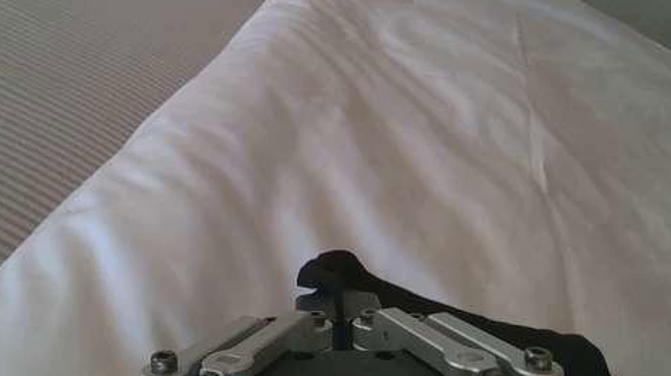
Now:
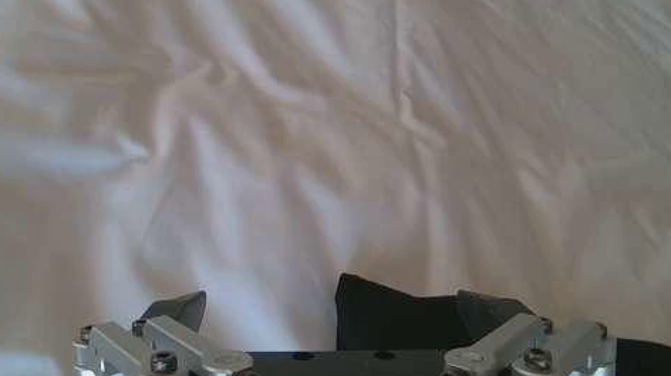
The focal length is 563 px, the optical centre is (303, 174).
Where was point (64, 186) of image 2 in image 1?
out of view
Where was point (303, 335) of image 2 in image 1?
out of view
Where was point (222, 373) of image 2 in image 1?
moved
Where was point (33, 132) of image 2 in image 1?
out of view
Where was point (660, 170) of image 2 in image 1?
out of view
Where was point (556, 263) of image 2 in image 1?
out of view
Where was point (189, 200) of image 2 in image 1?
out of view
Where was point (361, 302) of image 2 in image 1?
out of view
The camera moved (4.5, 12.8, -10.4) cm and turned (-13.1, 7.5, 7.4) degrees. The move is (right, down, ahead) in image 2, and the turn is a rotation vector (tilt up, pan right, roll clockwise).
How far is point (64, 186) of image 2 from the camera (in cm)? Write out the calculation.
In image 1: out of view, so can't triangulate
Estimated depth ~ 26.1 cm
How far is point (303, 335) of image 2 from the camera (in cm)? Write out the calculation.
In image 1: out of view, so can't triangulate
Estimated depth ~ 26.0 cm
